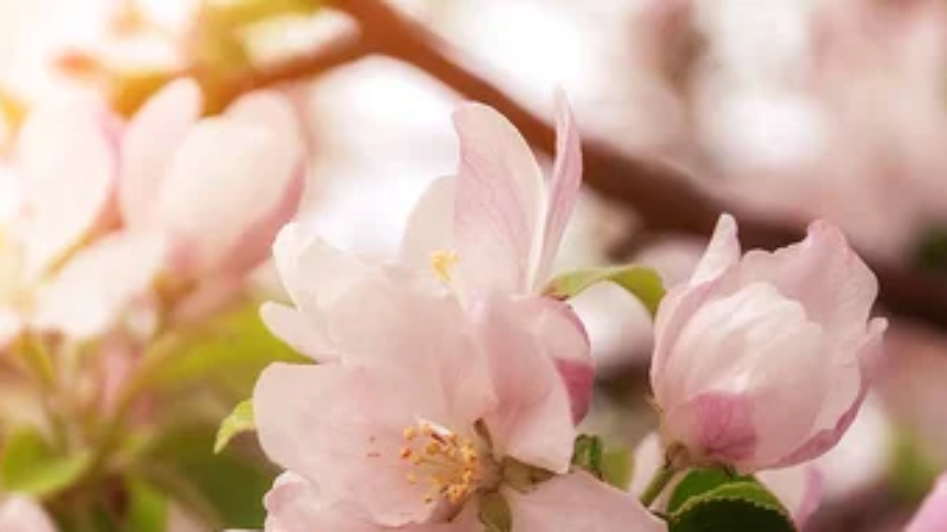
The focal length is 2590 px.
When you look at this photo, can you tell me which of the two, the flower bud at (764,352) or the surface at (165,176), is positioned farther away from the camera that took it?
The surface at (165,176)
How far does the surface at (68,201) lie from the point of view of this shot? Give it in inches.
About 12.3in
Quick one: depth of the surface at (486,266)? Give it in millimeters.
About 246mm
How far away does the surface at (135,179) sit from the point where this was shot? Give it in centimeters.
About 31.3cm
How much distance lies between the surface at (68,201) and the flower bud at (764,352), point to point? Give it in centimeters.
About 10.8cm
